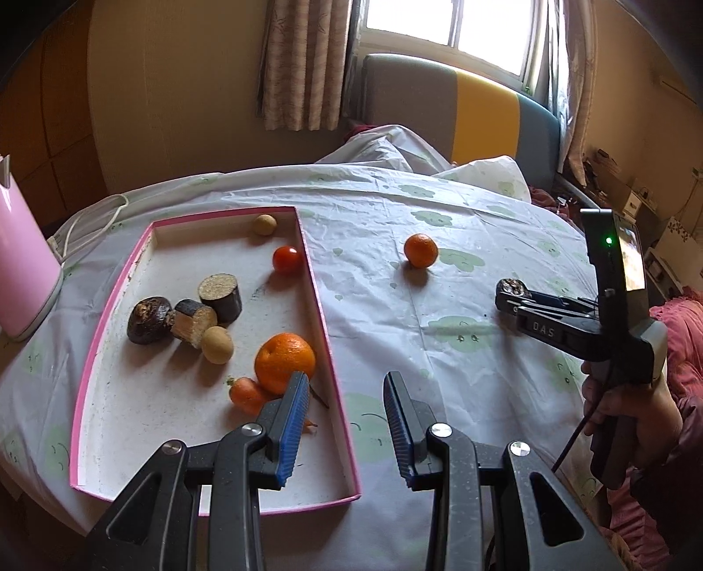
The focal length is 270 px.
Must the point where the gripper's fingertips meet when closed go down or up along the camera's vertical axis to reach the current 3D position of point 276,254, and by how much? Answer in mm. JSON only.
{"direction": "up", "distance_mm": 83}

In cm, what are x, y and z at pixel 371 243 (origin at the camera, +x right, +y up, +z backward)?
(3.0, 7.5, -31.3)

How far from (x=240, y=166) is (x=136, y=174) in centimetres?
65.7

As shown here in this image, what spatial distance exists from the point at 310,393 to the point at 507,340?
19.0cm

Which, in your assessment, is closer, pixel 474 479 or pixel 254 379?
pixel 474 479

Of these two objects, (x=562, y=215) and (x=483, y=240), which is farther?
(x=562, y=215)

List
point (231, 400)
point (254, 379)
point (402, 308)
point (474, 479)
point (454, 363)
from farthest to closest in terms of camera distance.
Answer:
1. point (402, 308)
2. point (454, 363)
3. point (254, 379)
4. point (231, 400)
5. point (474, 479)

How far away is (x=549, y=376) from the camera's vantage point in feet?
0.655

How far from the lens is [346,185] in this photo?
0.413m

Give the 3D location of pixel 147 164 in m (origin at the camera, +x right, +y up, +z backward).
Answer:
(-1.059, 0.764, -1.002)

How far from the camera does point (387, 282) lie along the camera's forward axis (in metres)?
0.269

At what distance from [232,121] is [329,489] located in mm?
1362

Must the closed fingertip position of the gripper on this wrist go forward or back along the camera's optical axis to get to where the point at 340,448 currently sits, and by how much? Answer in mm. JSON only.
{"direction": "forward", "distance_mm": 20}

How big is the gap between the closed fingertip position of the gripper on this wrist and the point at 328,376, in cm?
4.4

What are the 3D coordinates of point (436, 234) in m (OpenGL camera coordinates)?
(0.124, 0.098, -0.345)

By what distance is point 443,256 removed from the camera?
31.3 cm

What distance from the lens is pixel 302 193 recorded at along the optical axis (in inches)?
15.07

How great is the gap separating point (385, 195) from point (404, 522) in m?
0.416

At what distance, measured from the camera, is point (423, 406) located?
0.091 meters

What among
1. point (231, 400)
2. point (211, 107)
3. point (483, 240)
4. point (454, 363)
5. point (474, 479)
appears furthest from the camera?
point (211, 107)

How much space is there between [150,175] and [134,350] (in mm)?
1453

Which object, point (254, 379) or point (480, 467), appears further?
point (254, 379)

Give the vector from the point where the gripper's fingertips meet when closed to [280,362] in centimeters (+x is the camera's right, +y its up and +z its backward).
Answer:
(-3.9, 0.2, -2.3)

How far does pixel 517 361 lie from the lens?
211mm

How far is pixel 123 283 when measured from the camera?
194mm

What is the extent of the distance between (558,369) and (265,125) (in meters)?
1.197

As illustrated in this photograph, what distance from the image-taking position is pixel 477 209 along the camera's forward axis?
42.3 cm
